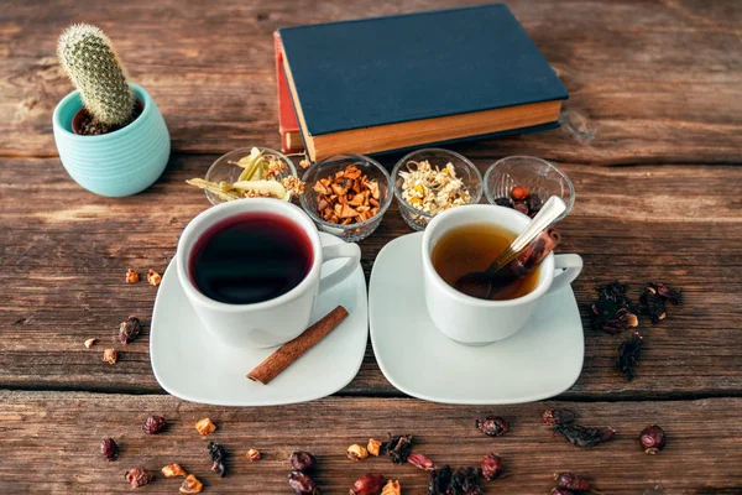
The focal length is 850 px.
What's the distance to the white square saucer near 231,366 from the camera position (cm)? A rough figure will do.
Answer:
56cm.
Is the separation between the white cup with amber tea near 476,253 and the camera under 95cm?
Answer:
Yes.
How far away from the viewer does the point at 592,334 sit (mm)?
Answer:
604mm.
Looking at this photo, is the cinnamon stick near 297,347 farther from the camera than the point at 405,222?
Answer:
No.
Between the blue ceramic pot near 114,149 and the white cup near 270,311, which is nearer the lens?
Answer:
The white cup.
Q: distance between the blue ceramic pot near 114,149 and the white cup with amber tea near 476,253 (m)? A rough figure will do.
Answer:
0.28m.
